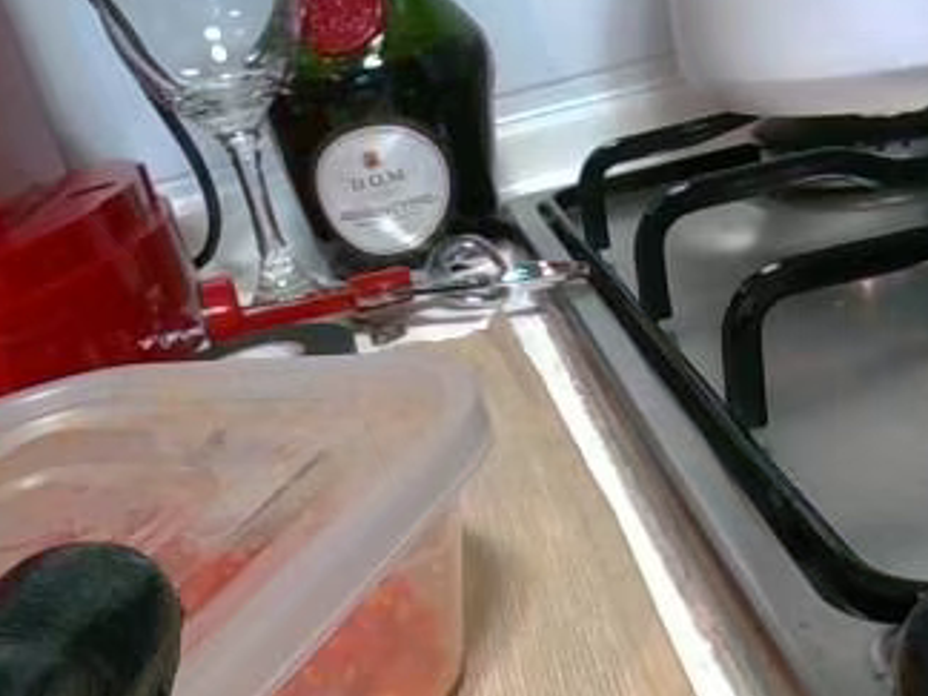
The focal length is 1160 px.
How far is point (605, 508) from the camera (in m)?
0.278
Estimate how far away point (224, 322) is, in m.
0.430
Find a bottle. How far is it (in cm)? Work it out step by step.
Location: (382, 121)
Edge pixels: (299, 62), (491, 54)
Size in the image = sqrt((491 - 299)^2 + (62 - 54)^2) = 192 px
Real size: about 8.2 cm
Distance = focal length * real size / size in the image = 1160 * 8.2 / 192 = 49.5 cm
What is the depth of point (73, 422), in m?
0.250
